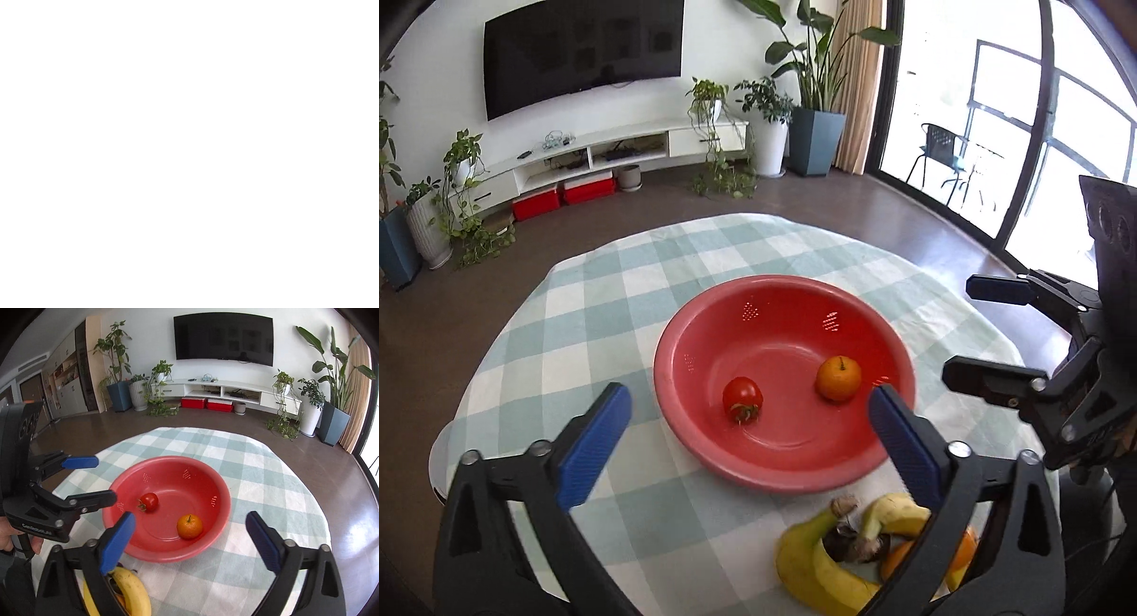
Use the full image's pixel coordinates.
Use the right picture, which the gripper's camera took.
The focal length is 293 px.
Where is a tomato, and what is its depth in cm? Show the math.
Location: (742, 397)
Opposite edges: (723, 406), (761, 394)
Size in pixels = sqrt((761 - 723)**2 + (406 - 394)**2) = 40 px
Physical size ~ 3.0 cm
Depth = focal length * physical size / size in pixels = 293 * 3.0 / 40 = 22.0 cm
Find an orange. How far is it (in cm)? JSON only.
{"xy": [837, 378], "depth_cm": 22.7}
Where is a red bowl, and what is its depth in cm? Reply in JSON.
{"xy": [664, 375], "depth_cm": 18.9}
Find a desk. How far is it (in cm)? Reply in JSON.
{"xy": [578, 303], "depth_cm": 30.8}
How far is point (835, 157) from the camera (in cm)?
234.1
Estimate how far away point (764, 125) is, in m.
1.719
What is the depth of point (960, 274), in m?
1.335
